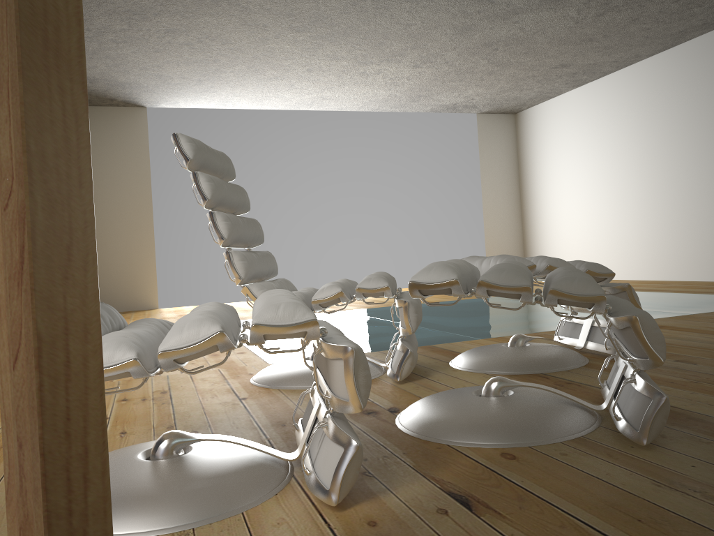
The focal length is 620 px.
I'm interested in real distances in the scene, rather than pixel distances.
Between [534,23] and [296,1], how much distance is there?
2.20 m

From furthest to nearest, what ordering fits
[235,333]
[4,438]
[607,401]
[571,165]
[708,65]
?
[571,165], [708,65], [607,401], [235,333], [4,438]

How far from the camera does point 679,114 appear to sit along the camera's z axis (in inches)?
254

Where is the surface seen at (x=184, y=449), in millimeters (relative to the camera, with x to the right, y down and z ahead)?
(-386, 446, 1381)

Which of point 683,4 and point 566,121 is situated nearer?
point 683,4

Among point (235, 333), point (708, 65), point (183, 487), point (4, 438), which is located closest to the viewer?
point (4, 438)

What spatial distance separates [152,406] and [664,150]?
6261 millimetres

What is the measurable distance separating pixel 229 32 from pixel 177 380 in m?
3.63

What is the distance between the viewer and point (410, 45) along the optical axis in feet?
19.4

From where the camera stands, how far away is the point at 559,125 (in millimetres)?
8269

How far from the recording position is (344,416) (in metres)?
1.36

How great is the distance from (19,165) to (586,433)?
1.36 m

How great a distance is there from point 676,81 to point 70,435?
23.4ft

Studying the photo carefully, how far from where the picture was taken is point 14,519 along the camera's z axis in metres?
0.58

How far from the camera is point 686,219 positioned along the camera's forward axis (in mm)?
6433

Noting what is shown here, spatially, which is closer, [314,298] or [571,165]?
[314,298]

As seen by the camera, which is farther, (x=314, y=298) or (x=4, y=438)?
(x=314, y=298)

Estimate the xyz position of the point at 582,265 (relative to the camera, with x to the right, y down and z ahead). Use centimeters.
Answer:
(85, 6, 234)

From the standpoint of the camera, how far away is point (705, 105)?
614 cm

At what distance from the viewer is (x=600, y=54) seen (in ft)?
21.5

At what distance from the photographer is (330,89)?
725 centimetres

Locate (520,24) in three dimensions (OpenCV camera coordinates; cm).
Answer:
(146, -201, 551)

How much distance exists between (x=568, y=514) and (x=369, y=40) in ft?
17.1
